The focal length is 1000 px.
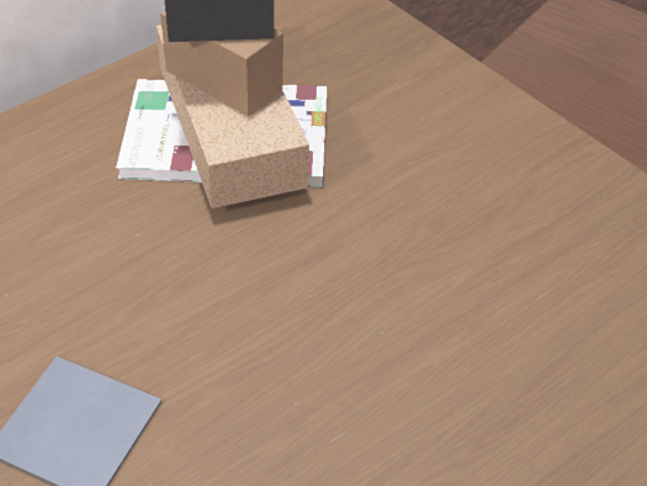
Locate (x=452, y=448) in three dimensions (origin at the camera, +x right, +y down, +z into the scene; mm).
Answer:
(101, 161, 786)

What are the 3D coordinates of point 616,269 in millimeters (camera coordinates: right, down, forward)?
(263, 24, 918)

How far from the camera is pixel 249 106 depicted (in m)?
0.928

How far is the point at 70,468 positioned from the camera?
0.753m

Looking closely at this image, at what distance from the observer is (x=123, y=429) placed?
0.778 metres

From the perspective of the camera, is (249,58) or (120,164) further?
(120,164)

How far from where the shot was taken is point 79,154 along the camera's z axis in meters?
0.997

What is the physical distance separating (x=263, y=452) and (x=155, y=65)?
502 mm

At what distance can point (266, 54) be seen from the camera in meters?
0.908

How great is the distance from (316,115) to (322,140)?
0.125 ft

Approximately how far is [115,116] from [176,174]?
0.396 ft

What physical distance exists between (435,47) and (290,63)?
0.166m

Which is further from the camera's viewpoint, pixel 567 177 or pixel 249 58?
pixel 567 177

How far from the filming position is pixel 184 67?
954 mm

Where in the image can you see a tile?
(74, 429)

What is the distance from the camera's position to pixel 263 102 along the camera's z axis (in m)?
0.944

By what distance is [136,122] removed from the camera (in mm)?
1010
